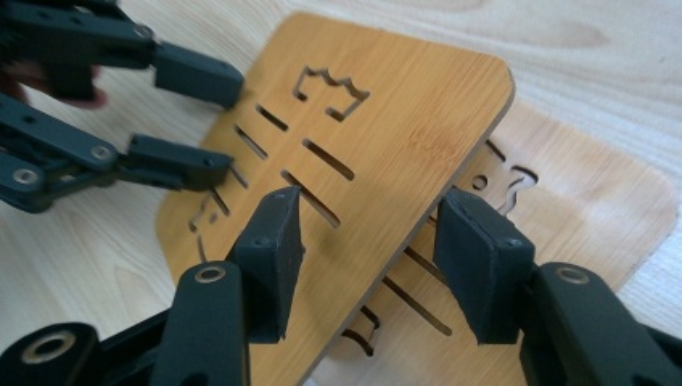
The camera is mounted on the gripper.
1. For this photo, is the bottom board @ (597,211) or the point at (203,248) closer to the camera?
The bottom board @ (597,211).
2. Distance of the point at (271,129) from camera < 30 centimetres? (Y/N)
Y.
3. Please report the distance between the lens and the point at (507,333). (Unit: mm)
72 millimetres.
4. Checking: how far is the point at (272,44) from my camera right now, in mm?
180 millimetres.
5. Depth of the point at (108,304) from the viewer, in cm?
20.7 centimetres.
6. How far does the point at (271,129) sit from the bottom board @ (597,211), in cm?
13.2 centimetres.
